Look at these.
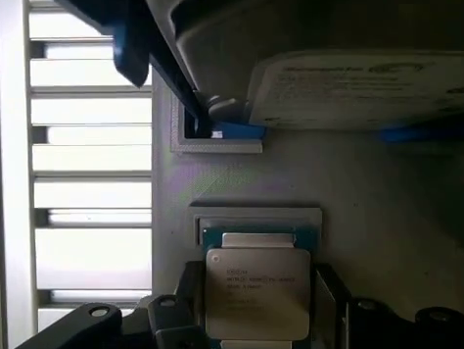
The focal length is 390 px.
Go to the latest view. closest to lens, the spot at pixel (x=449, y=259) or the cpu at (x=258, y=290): The cpu at (x=258, y=290)
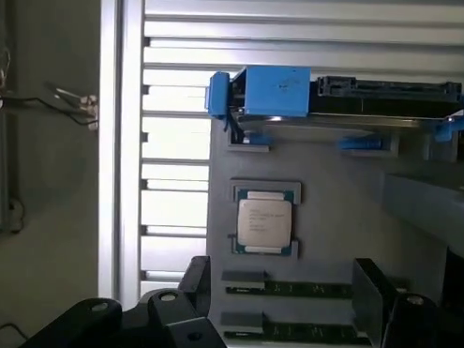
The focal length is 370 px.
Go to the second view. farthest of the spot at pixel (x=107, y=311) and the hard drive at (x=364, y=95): The hard drive at (x=364, y=95)
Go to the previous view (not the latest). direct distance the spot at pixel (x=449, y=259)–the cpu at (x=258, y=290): 0.097m
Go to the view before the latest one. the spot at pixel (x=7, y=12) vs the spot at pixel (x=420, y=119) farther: The spot at pixel (x=7, y=12)
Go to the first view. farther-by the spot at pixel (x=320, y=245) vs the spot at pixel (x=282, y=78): 0.104m
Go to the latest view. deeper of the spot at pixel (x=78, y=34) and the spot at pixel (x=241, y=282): The spot at pixel (x=78, y=34)
